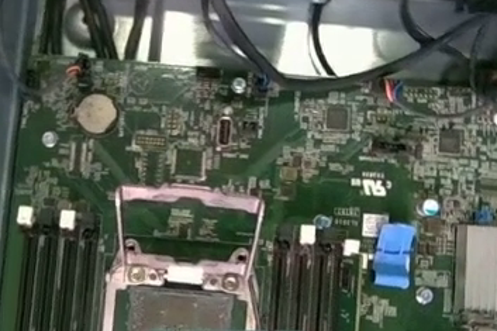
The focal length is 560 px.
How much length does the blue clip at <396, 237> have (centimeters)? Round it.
Estimated 3 centimeters.
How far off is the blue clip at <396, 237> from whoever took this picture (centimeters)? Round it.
Estimated at 27 centimeters.
